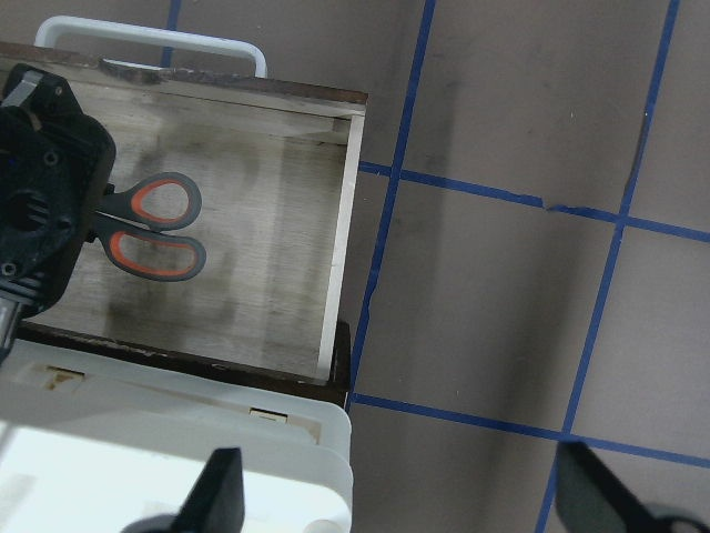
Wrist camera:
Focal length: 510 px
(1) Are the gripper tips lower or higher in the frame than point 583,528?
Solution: The gripper tips are higher in the frame.
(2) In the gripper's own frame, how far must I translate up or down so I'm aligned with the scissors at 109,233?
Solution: You'd move 62 mm up.
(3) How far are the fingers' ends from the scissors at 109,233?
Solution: The scissors at 109,233 is 295 mm away.
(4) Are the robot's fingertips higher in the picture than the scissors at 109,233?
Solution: No.
